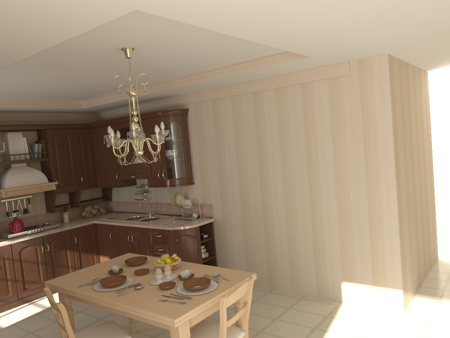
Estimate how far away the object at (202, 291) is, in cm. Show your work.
Endpoints: (176, 291), (217, 285)
Physical size ≈ 30.1 cm
Size in pixels = sqrt((217 - 176)^2 + (291 - 285)^2) = 41 px
Focal length ≈ 390 px
Depth = focal length * physical size / size in pixels = 390 * 30.1 / 41 = 286.3 cm
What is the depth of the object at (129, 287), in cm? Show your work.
Endpoints: (115, 292), (141, 283)
Physical size ≈ 20.8 cm
Size in pixels = sqrt((141 - 115)^2 + (292 - 283)^2) = 28 px
Depth = focal length * physical size / size in pixels = 390 * 20.8 / 28 = 289.7 cm
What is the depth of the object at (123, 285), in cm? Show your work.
Endpoints: (94, 288), (133, 281)
Physical size ≈ 31.3 cm
Size in pixels = sqrt((133 - 94)^2 + (288 - 281)^2) = 40 px
Depth = focal length * physical size / size in pixels = 390 * 31.3 / 40 = 305.2 cm
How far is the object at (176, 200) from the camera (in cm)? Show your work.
Endpoints: (177, 193), (178, 207)
Physical size ≈ 18.9 cm
Size in pixels = sqrt((178 - 177)^2 + (207 - 193)^2) = 14 px
Depth = focal length * physical size / size in pixels = 390 * 18.9 / 14 = 526.5 cm
